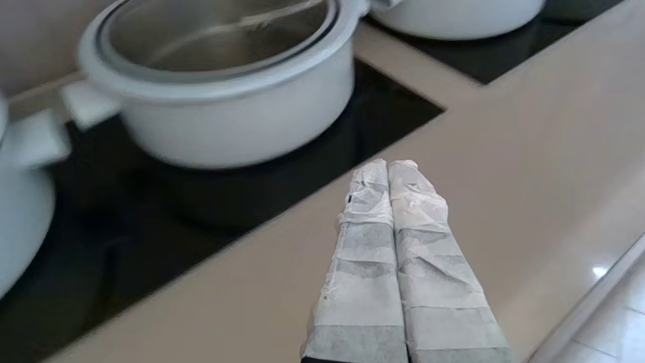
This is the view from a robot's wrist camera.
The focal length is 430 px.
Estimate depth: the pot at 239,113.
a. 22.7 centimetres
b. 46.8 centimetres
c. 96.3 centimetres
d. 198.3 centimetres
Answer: b.
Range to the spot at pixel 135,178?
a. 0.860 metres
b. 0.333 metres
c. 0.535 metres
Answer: c.
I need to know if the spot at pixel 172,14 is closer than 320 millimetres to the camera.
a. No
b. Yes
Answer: a.
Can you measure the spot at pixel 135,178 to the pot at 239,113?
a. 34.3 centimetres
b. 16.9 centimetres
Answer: b.
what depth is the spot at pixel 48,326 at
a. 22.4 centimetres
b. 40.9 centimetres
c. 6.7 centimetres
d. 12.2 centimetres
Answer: b.
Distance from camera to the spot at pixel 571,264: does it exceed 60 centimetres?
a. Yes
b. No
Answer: b.
